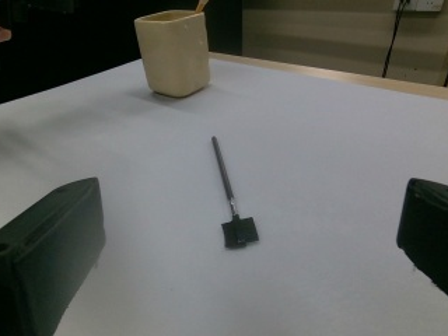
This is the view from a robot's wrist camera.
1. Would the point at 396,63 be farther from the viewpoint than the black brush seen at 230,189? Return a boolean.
true
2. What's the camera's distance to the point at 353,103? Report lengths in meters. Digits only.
0.398
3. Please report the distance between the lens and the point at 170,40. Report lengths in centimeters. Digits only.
40.9
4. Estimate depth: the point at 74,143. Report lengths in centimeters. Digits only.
37.5
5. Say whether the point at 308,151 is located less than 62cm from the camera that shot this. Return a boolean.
true
